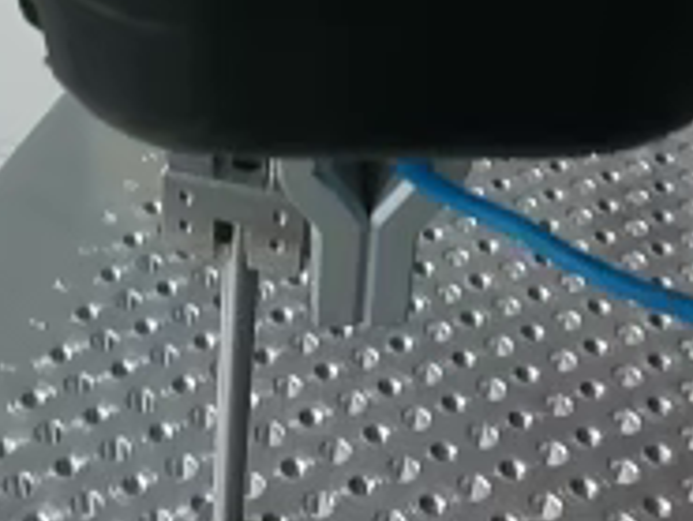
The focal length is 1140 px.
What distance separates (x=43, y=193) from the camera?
0.415 m

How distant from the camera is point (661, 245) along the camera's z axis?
425 millimetres

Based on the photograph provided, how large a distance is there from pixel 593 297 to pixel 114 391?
16.7 centimetres

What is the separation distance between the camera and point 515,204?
17.27 inches

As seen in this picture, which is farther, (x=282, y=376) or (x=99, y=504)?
(x=282, y=376)

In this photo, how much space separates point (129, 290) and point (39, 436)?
0.068m

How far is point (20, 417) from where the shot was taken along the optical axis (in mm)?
332

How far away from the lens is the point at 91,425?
33.4 cm

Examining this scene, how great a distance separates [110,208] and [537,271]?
0.156 metres

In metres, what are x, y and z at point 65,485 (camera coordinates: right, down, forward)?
(-0.079, 0.063, 0.316)

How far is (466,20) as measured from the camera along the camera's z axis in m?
0.083

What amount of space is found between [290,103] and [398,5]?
0.039ft

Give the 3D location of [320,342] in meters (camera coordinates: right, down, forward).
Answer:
(-0.009, 0.027, 0.373)

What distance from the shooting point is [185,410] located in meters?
0.342

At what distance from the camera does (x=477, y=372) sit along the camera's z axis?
14.47 inches

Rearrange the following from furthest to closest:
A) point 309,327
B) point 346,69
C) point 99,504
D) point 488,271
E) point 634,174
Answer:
point 634,174 > point 488,271 > point 309,327 > point 99,504 > point 346,69

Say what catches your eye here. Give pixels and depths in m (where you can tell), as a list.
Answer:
- blue cable (683, 305)
- clip (230, 219): 0.230 m
- thin post (230, 391): 0.267 m

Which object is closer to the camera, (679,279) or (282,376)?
(282,376)
